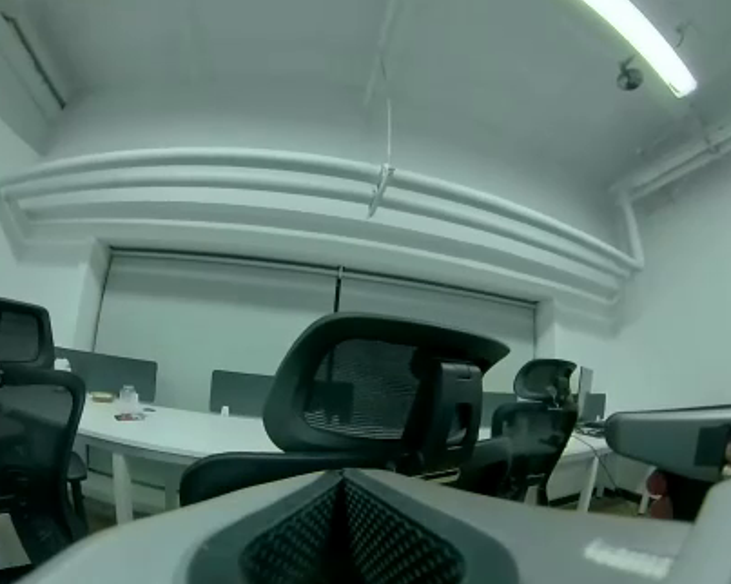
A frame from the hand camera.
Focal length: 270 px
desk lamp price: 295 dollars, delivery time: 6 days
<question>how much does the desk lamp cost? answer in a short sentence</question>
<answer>the desk lamp costs 295 dollars.</answer>
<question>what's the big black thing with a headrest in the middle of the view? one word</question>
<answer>chair</answer>
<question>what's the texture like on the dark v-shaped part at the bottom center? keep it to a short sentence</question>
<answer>it has a grid of small bumps or holes all over it.</answer>
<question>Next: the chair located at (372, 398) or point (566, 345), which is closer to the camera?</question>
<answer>The chair located at (372, 398).</answer>
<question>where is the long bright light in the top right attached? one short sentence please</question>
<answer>it's up on the ceiling.</answer>
